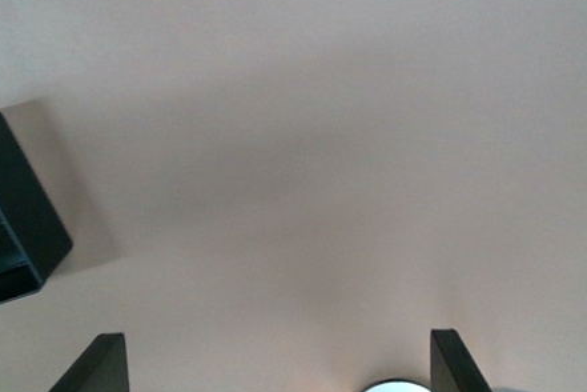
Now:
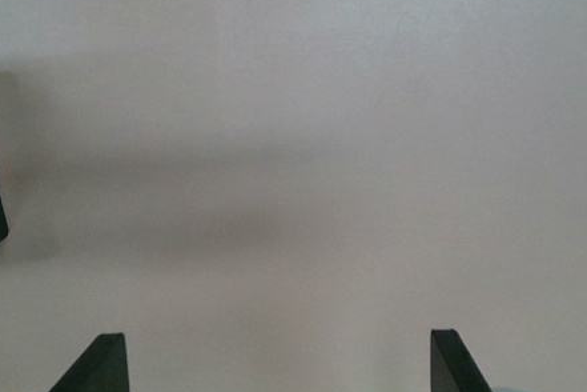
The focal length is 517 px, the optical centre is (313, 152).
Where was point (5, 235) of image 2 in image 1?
[70, 247]
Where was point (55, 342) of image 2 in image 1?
[138, 330]
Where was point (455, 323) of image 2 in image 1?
[508, 255]
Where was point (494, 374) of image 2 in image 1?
[556, 297]
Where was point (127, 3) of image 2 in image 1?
[121, 9]
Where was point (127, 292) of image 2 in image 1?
[189, 278]
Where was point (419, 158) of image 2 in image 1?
[442, 101]
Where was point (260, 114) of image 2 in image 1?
[273, 90]
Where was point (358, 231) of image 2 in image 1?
[394, 184]
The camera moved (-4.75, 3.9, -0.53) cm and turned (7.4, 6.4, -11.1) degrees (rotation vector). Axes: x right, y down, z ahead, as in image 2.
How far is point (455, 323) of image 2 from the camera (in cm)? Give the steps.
In image 1: (508, 255)
Lens distortion: small
Corrected for the turn = (508, 255) rotated by (-7.4, -6.4, 11.1) degrees = (421, 352)
Shift in x = 421 − 455 = -34 px
Pixels from centre = 421 − 313 = 108 px
Depth = (focal length × move right − pixels from centre × move ahead) / shift = (517 × (-4.75) − 108 × (-0.53)) / (-34) = (-2455.75 − (-57.24)) / (-34) = -2398.51 / (-34) = 70.5 cm
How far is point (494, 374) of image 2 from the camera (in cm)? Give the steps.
In image 1: (556, 297)
Lens distortion: small
Corrected for the turn = (556, 297) rotated by (-7.4, -6.4, 11.1) degrees = (461, 404)
Shift in x = 461 − 494 = -33 px
Pixels from centre = 461 − 313 = 148 px
Depth = (focal length × move right − pixels from centre × move ahead) / shift = (517 × (-4.75) − 148 × (-0.53)) / (-33) = (-2455.75 − (-78.44)) / (-33) = -2377.31 / (-33) = 72.0 cm
